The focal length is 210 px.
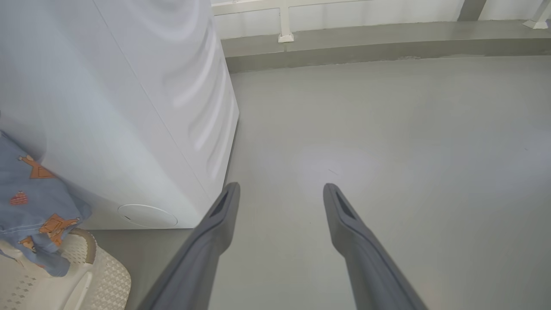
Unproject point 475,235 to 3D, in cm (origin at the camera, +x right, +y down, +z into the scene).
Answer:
(38.3, 12.5, 39.3)

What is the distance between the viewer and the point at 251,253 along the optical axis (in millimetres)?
427

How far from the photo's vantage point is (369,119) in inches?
26.49

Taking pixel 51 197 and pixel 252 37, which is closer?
pixel 51 197

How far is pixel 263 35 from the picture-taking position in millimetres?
1110

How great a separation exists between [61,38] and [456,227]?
63.8cm

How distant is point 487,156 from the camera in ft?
1.713

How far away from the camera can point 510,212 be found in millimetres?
414

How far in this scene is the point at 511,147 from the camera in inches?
20.90

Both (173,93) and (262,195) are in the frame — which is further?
(262,195)

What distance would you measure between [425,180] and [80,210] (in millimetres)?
712

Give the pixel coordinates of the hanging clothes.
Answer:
[30,203]

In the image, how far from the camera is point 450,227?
41.2 cm

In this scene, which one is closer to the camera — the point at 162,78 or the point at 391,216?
the point at 162,78

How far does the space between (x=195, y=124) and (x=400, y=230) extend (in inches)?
18.03

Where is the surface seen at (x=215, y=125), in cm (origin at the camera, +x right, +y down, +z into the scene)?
(-14.9, -11.1, 51.1)

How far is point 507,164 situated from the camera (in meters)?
0.496

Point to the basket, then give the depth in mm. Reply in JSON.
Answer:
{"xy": [86, 275], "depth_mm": 302}

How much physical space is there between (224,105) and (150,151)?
359mm
